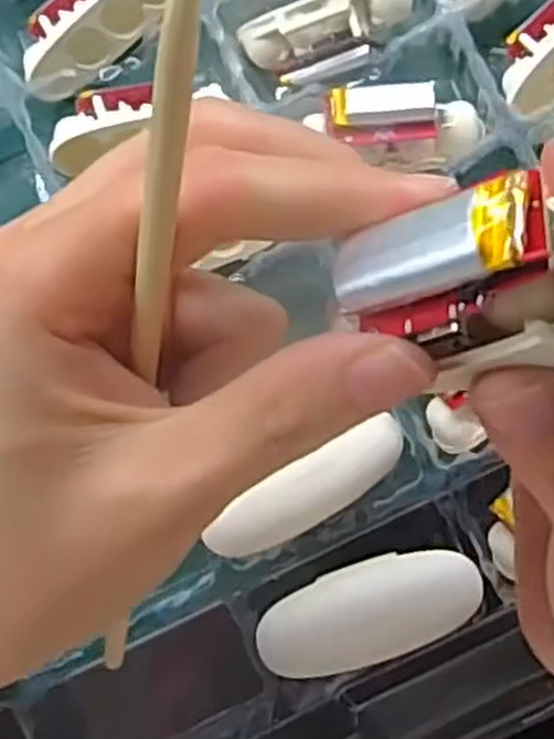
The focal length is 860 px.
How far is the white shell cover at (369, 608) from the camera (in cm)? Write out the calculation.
Opposite edges: (257, 652), (480, 571)
True size ≈ 7.2 cm
Apparent size = √((480 - 257)² + (652 - 571)²) = 237 px
Distance from the camera = focal length × true size / apparent size = 860 × 7.2 / 237 = 26.1 cm
